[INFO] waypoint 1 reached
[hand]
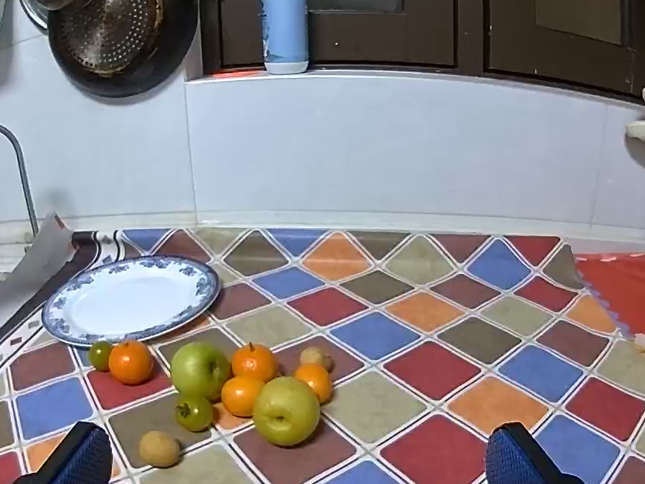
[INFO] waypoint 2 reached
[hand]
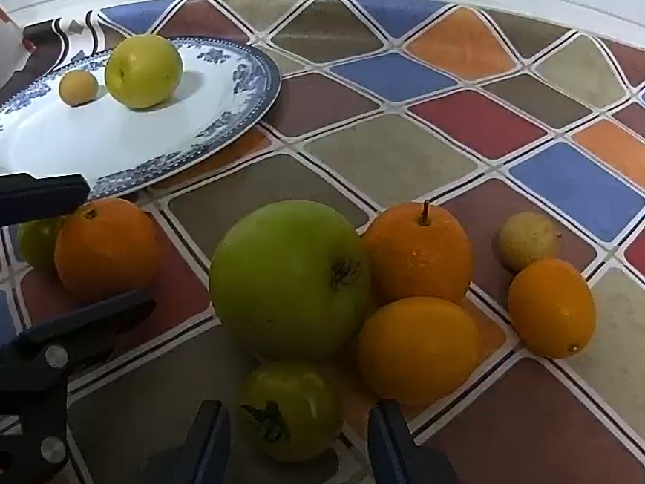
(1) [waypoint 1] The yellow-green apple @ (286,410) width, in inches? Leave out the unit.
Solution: 1.9
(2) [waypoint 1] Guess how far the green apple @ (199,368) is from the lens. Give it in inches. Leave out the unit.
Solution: 13.9
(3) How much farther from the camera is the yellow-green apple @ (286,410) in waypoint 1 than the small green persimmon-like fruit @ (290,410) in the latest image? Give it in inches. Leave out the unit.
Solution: 7.7
